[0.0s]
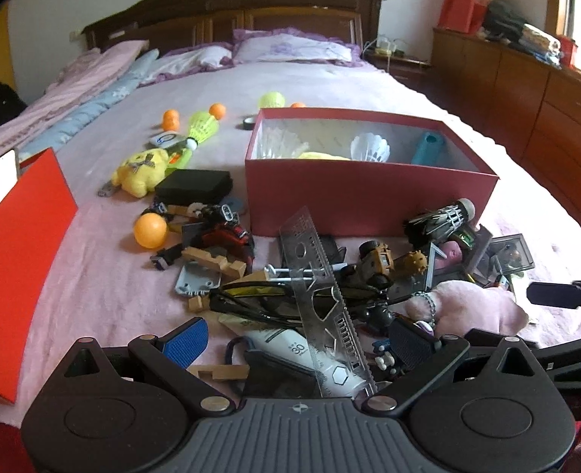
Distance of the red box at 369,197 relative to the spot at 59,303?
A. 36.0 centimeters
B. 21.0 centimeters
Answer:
A. 36.0 centimeters
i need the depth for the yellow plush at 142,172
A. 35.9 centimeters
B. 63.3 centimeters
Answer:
A. 35.9 centimeters
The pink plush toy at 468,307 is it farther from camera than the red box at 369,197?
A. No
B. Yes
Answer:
A. No
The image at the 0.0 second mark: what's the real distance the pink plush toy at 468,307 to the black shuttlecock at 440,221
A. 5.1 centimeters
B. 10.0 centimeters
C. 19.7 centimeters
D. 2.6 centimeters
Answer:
B. 10.0 centimeters
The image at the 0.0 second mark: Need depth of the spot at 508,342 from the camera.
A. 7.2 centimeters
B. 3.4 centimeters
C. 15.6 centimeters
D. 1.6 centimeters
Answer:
A. 7.2 centimeters
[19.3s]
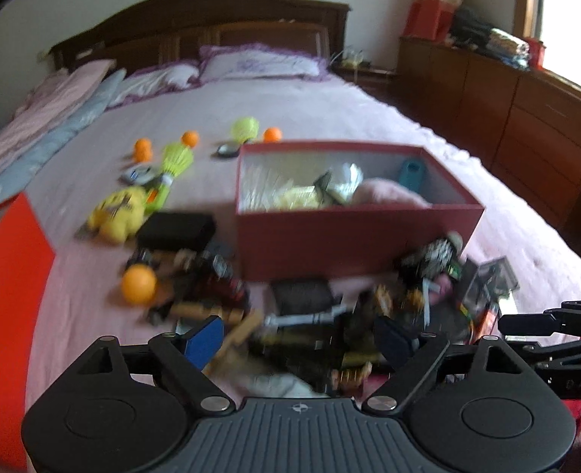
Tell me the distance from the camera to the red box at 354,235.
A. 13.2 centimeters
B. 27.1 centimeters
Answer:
B. 27.1 centimeters
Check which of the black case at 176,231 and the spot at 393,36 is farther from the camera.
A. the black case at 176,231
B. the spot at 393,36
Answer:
B. the spot at 393,36
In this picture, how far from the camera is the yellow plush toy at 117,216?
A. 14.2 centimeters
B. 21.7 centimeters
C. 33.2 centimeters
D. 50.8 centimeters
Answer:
C. 33.2 centimeters
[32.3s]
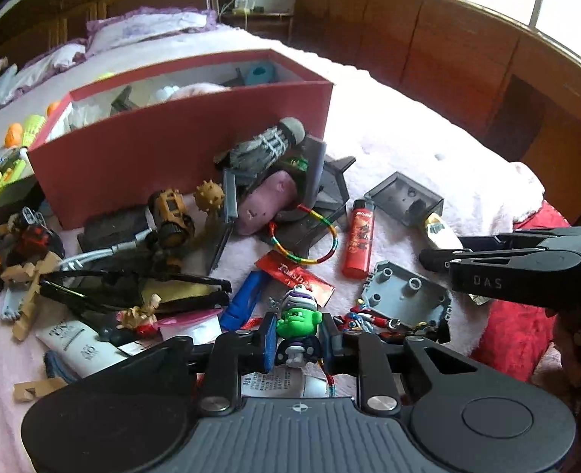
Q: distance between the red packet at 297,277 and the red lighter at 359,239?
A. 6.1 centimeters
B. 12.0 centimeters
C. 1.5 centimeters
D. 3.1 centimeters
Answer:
A. 6.1 centimeters
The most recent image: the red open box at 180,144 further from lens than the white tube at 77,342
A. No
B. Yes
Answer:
B. Yes
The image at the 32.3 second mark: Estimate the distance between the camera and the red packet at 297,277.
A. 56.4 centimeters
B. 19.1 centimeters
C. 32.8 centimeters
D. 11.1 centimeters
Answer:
B. 19.1 centimeters
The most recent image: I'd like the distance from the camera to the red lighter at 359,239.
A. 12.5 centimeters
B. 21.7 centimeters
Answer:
B. 21.7 centimeters
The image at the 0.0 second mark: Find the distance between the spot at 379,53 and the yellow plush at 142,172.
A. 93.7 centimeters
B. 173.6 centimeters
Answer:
B. 173.6 centimeters
